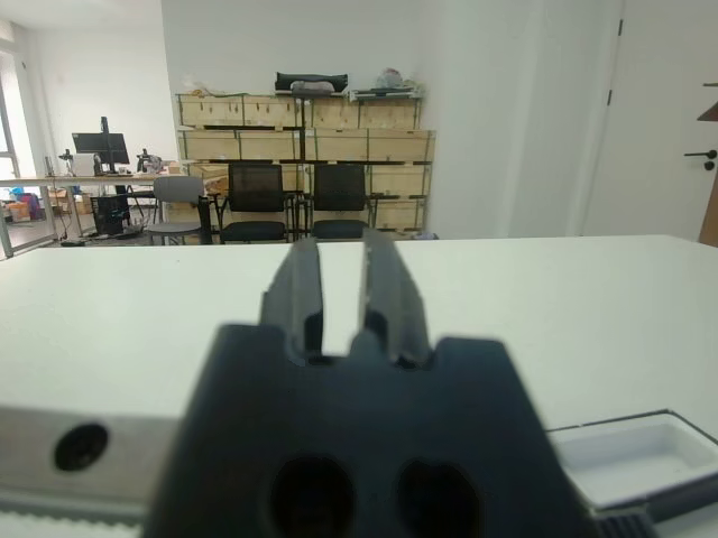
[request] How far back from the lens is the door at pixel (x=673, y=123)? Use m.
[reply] Approx. 1.896m.
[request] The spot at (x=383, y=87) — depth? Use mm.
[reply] Approx. 3018mm.
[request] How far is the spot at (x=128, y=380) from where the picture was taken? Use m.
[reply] Approx. 0.255m.
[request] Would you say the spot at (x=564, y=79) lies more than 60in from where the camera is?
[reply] Yes.
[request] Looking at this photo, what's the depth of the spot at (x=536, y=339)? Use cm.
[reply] Approx. 31.9cm.
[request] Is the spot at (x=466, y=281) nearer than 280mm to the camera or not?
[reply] No.
